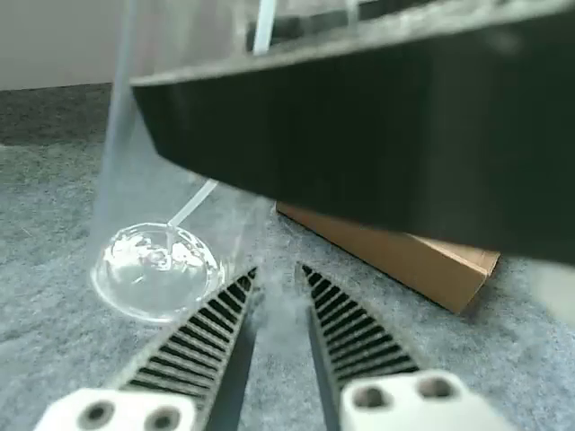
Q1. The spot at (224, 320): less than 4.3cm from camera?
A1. No.

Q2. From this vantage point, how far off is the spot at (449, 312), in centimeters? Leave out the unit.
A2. 27.1

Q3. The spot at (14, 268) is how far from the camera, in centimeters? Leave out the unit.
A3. 24.2

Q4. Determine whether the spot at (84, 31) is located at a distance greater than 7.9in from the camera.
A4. Yes.

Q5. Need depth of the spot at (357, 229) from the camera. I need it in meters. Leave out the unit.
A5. 0.281

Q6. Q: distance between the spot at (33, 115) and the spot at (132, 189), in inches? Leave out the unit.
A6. 5.5

